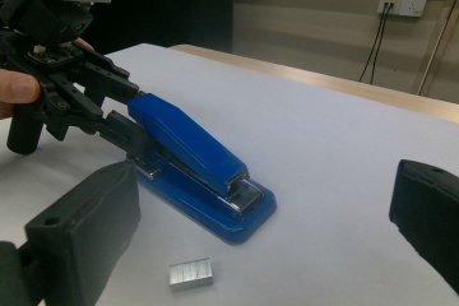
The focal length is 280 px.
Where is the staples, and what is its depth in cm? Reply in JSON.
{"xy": [190, 272], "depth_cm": 15.7}
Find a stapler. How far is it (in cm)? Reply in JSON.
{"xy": [199, 168], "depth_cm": 18.7}
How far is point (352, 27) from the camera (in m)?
1.30
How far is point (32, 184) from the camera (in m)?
0.23
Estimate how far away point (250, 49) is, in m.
1.67
